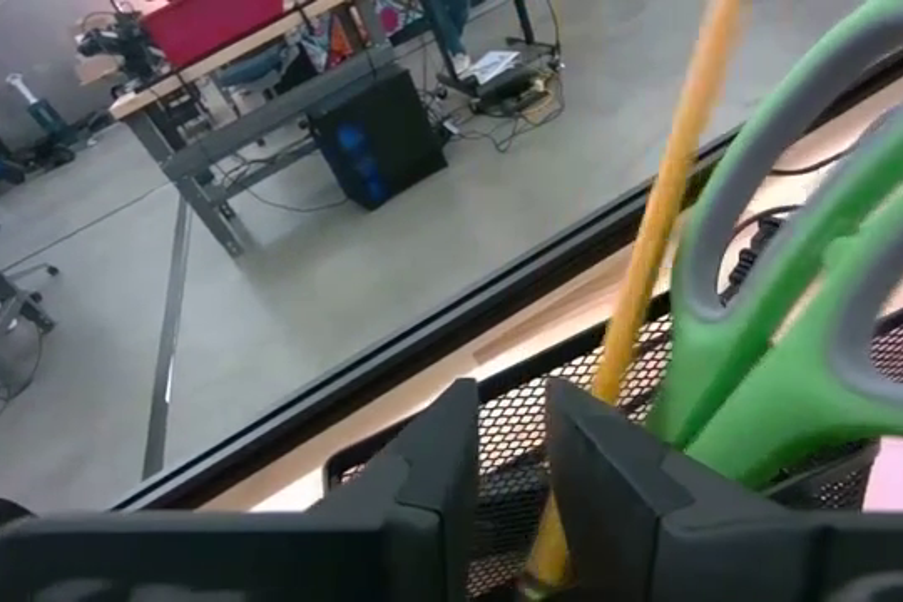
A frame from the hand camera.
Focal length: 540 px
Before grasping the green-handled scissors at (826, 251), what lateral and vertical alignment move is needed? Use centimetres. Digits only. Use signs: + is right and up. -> [5.2, 3.3]
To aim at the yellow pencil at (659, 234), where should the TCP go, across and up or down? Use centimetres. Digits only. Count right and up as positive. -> [3.1, 3.1]
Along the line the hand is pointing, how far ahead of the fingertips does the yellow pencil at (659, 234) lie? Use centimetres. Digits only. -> 1.6
